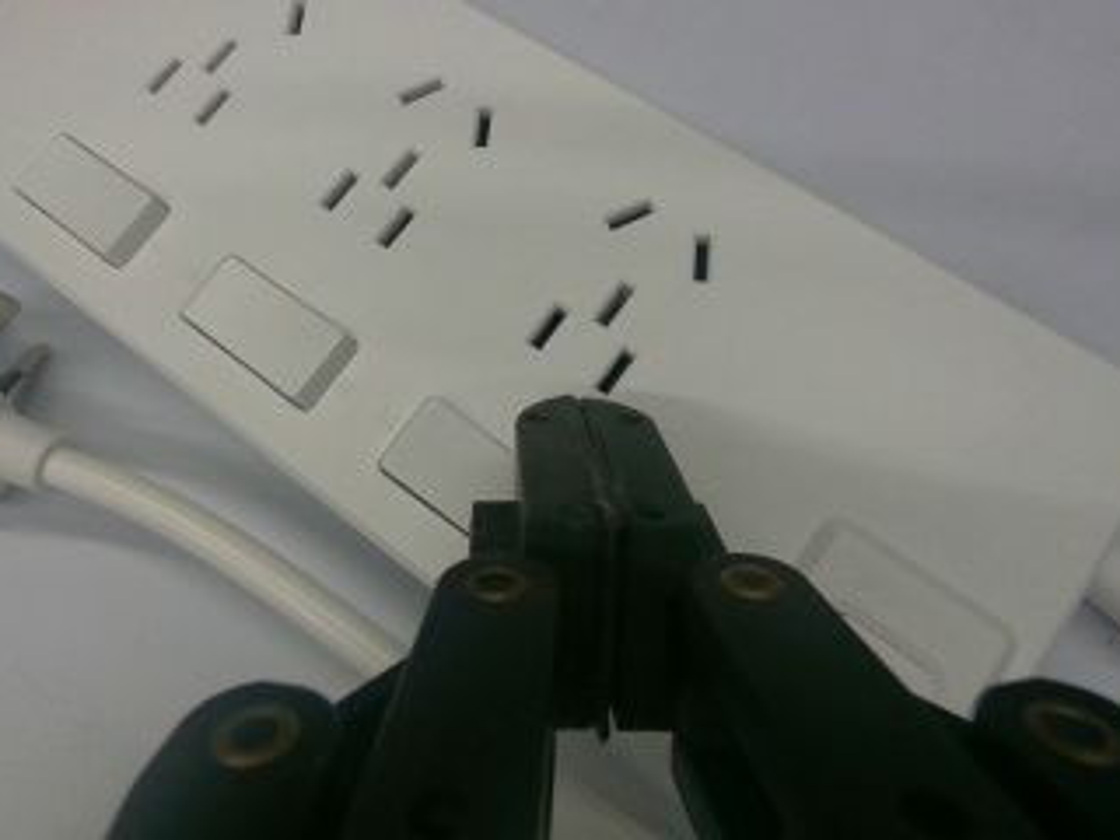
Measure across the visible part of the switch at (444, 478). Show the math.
True size: about 1.4 cm
Edge pixels: (424, 506), (481, 430)
Size in the image = sqrt((481 - 424)^2 + (506 - 430)^2) = 95 px
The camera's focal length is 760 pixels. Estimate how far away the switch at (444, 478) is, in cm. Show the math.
Distance = focal length * true size / size in the image = 760 * 1.4 / 95 = 11.2 cm
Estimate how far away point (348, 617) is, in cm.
11.6
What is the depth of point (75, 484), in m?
0.125
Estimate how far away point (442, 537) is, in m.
0.112
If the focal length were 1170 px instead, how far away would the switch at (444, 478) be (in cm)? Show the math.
Distance = focal length * true size / size in the image = 1170 * 1.4 / 95 = 17.2 cm
